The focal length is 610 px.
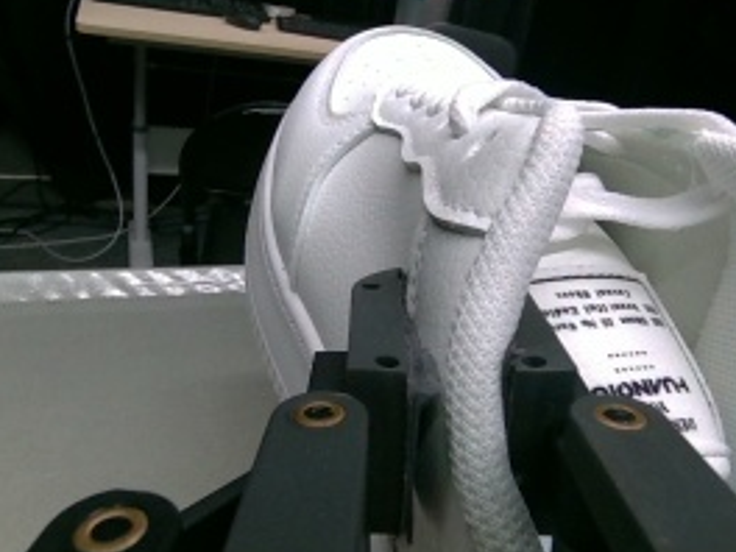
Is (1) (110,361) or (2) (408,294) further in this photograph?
(1) (110,361)

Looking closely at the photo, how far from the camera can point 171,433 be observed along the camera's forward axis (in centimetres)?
22.1

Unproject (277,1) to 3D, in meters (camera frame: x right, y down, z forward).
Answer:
(-0.270, -0.821, 1.837)

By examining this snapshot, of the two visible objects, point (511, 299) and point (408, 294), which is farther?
point (408, 294)

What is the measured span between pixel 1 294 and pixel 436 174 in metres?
0.232

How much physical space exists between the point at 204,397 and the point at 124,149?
1852mm

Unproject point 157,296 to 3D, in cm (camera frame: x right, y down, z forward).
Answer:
(-10.0, 1.0, 29.0)

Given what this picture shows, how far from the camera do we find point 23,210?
1977 millimetres

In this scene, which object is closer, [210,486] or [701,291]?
[701,291]

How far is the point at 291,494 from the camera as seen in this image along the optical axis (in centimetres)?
6.0

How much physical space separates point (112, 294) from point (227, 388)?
0.082 metres

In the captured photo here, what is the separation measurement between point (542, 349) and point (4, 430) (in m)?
0.198

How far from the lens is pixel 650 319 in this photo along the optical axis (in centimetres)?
12.1

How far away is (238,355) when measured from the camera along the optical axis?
26.5cm

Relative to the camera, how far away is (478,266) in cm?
8.8

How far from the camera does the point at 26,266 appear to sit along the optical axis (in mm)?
1712

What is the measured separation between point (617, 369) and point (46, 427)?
0.193 metres

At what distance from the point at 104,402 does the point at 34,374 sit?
31mm

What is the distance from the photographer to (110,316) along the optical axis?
0.273m

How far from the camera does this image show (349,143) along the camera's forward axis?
0.173 m

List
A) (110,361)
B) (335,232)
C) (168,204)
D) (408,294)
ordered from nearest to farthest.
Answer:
(408,294) → (335,232) → (110,361) → (168,204)

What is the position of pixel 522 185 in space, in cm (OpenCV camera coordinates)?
(2.4, -1.4, 9.2)

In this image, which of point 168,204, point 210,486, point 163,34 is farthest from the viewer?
point 168,204
